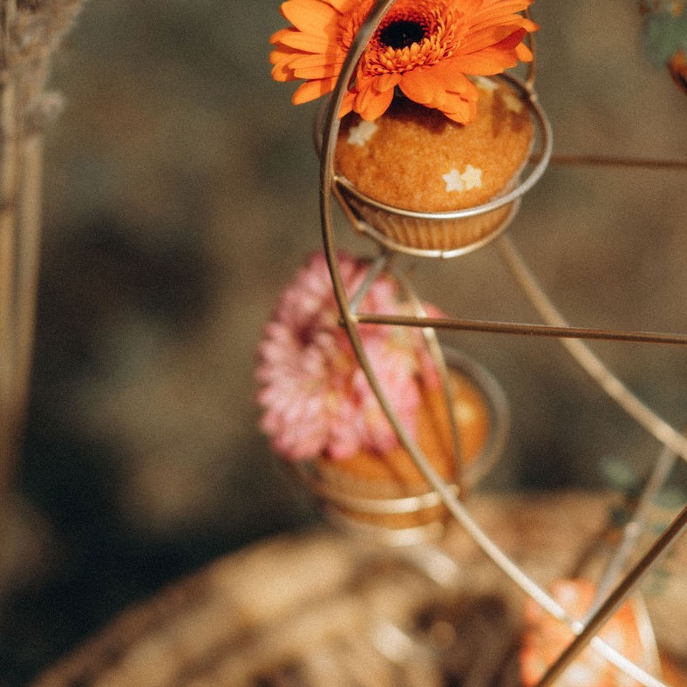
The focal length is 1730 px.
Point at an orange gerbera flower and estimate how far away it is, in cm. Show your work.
Location: (404, 36)
Opposite edges: (273, 36), (533, 30)
Apparent span = √((533 − 273)² + (36 − 30)²) = 260 px
Actual span ≈ 7.6 cm
Distance = focal length × actual span / apparent span = 1730 × 7.6 / 260 = 50.6 cm
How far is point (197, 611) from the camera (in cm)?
72.0
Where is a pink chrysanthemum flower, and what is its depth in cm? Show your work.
Location: (332, 370)
Opposite edges: (324, 453), (354, 258)
Apparent span = √((354 − 324)² + (453 − 258)²) = 197 px
Actual span ≈ 7.0 cm
Distance = focal length × actual span / apparent span = 1730 × 7.0 / 197 = 61.5 cm
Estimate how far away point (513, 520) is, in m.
0.780
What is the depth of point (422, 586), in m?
0.757
